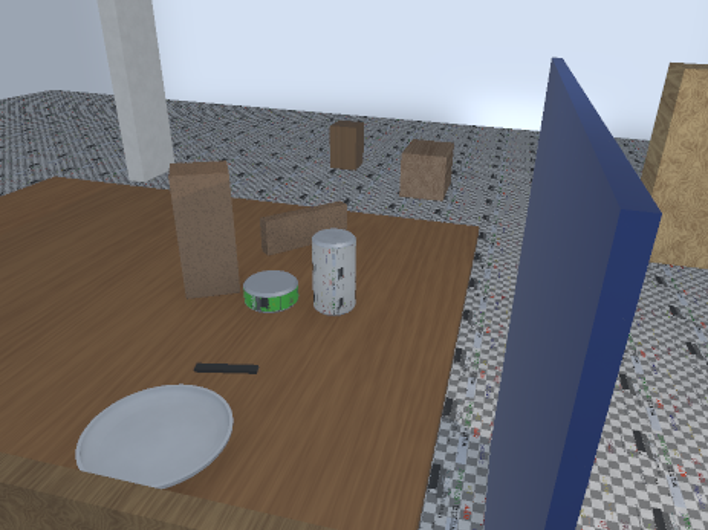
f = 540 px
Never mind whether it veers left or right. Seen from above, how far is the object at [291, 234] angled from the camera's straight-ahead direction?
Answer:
approximately 56 degrees
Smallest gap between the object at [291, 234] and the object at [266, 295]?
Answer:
approximately 12.4cm
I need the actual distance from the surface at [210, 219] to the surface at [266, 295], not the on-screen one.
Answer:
approximately 14.4cm
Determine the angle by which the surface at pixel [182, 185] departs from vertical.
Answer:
approximately 0 degrees
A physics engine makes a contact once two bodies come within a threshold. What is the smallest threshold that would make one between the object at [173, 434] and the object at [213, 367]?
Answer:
approximately 4.4cm
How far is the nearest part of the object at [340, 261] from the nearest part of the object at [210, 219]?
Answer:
approximately 12.7cm
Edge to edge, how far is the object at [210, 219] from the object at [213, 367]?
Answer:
approximately 18.3cm
